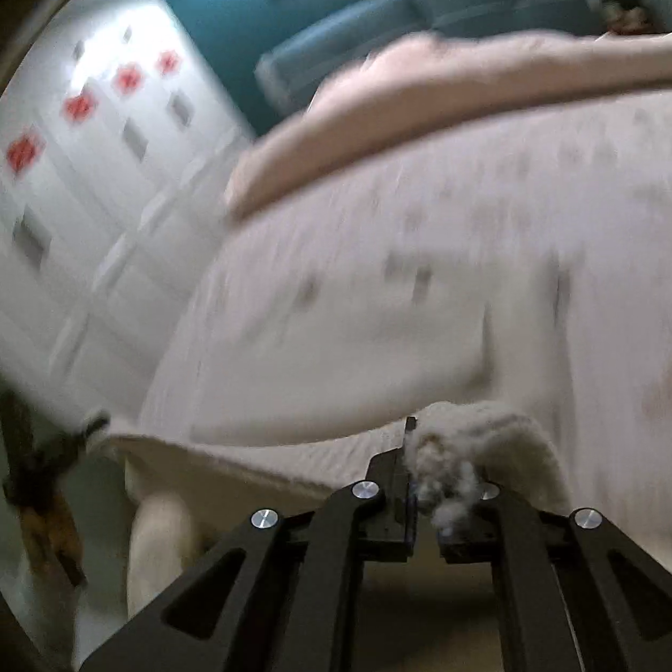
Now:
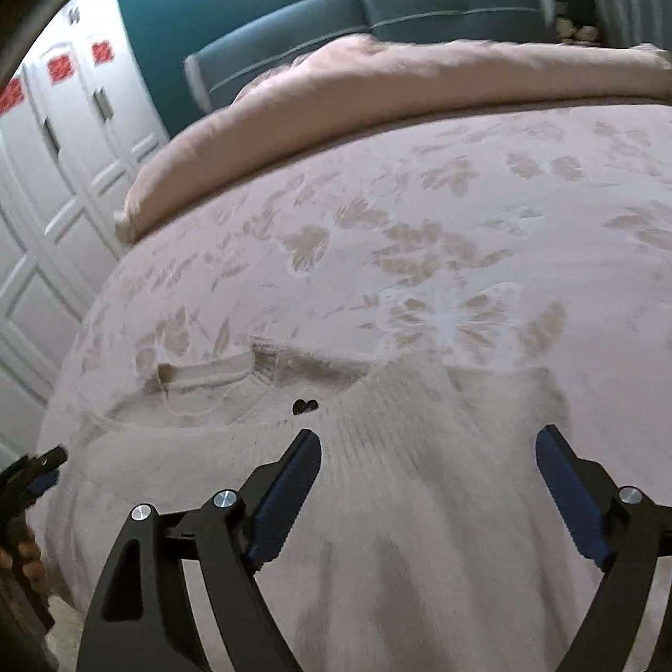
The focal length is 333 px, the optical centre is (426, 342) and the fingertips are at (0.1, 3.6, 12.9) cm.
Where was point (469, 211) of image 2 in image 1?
[527, 194]
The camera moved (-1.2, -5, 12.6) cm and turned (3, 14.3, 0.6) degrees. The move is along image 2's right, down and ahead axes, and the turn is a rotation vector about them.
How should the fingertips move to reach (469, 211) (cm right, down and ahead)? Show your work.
In image 1: (527, 194)
Lens distortion: too large to triangulate
Depth by eye ≈ 32.8 cm
Right of the camera ≈ 4.5 cm
Down from the camera ≈ -13.7 cm
From the fingertips = (right, down, depth) − fingertips = (4.5, -13.7, 32.8) − (0.1, 3.6, 12.9) = (4.4, -17.3, 19.9) cm
Between the fingers? no
